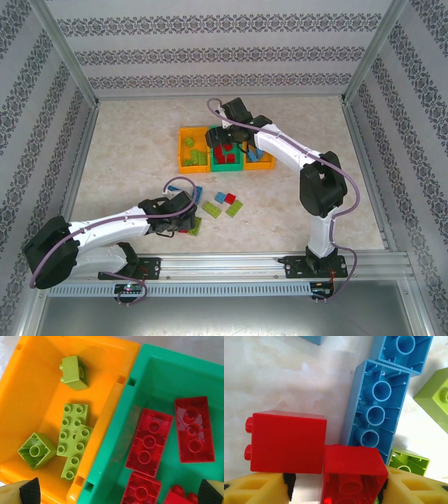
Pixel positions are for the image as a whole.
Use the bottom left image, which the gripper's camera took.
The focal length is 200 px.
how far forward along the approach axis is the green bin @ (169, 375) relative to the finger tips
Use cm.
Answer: 11.3 centimetres
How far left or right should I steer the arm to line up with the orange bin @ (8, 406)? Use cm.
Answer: left 11.1 centimetres
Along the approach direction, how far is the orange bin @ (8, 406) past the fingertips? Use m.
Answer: 0.121 metres
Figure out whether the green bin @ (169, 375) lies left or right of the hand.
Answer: right
